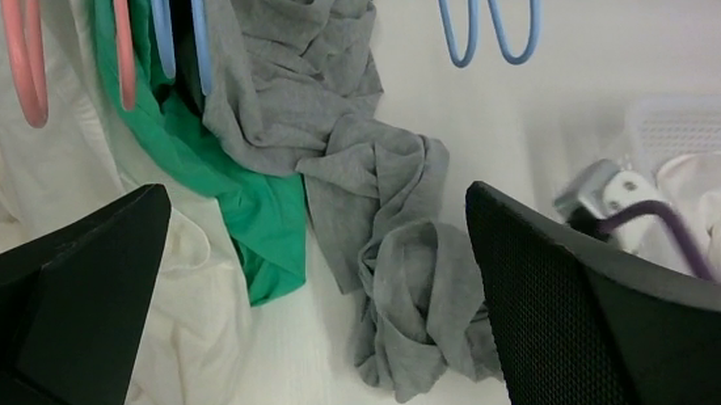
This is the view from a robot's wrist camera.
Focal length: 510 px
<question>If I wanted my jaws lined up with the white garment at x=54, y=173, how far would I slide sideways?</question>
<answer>137 mm left, roughly.</answer>
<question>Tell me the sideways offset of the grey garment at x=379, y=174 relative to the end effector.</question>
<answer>Just about 60 mm right.</answer>
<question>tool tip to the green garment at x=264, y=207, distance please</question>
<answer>Looks like 283 mm.</answer>
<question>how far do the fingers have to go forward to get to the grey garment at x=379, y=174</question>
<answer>Still 186 mm.</answer>
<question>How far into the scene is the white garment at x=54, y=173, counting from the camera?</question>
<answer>It's roughly 269 mm from the lens.</answer>
